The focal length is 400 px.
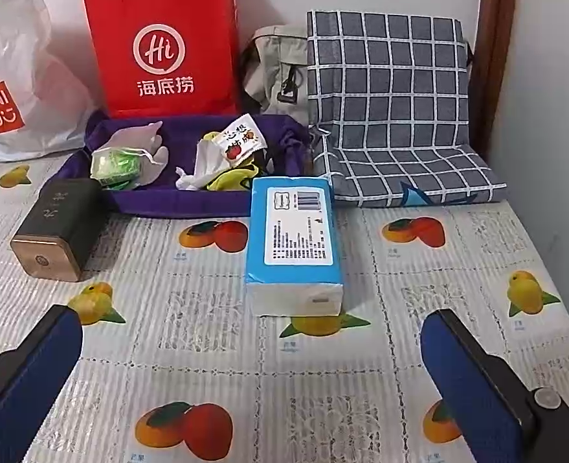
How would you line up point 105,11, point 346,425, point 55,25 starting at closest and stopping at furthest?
point 346,425, point 105,11, point 55,25

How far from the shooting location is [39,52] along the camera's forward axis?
48.3cm

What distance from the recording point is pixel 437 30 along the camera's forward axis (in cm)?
54.2

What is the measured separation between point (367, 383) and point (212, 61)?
502mm

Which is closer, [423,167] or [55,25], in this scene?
[423,167]

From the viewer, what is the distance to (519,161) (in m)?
0.659

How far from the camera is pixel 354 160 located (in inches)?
22.20

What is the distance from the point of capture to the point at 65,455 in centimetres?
27.1

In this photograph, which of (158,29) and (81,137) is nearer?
(158,29)

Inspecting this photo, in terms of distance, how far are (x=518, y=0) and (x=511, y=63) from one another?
0.126m

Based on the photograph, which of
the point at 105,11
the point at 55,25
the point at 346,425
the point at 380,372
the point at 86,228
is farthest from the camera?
the point at 55,25

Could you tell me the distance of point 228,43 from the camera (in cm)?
56.1

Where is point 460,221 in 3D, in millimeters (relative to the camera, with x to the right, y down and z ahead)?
(234, -9, 495)

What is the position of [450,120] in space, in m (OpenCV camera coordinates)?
(0.270, -0.172, 0.586)

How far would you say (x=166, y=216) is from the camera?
0.490m

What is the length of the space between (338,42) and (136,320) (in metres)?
0.451

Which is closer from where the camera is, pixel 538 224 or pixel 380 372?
pixel 380 372

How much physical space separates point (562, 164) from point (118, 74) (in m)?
0.747

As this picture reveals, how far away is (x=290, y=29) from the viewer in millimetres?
559

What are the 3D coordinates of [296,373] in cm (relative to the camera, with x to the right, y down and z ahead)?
(1.2, 12.9, 34.7)

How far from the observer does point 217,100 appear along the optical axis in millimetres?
621

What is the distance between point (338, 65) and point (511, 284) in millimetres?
373

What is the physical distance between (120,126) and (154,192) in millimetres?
231
